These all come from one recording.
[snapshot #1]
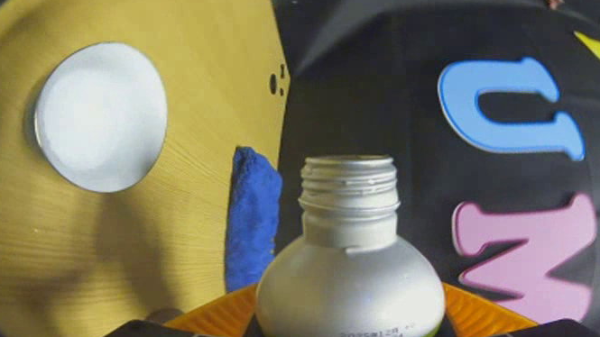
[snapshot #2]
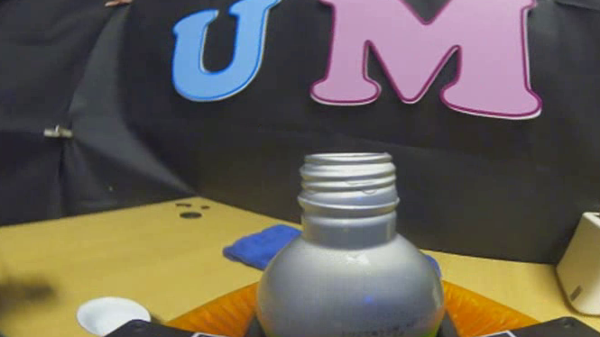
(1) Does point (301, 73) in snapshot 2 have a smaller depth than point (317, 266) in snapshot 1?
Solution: no
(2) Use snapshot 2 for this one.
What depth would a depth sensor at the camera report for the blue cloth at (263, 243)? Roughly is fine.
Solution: approx. 44 centimetres
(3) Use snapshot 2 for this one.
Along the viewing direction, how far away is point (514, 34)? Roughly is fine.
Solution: approx. 26 centimetres
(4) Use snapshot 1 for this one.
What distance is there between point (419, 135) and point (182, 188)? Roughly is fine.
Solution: approx. 41 centimetres
